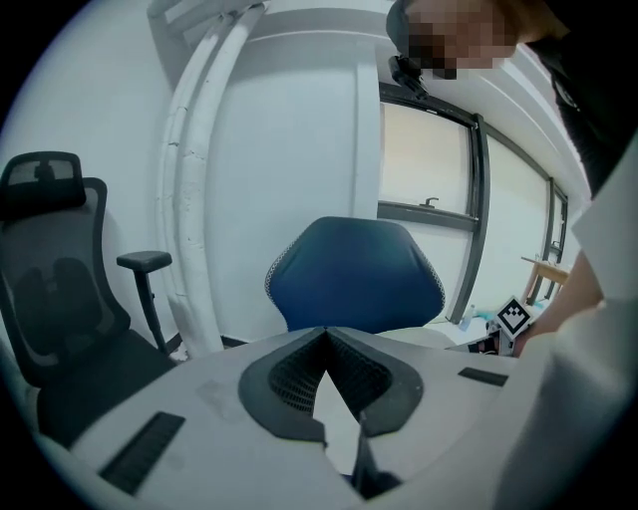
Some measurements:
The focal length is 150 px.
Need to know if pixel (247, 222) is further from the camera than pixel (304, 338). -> Yes
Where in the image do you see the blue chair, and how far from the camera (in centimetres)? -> (355, 273), 37 cm
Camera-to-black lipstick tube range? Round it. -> I don't see the black lipstick tube anywhere in the frame.
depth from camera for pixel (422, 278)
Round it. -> 33 cm
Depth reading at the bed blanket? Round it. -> I'd need a view that shows the bed blanket, and this one doesn't.
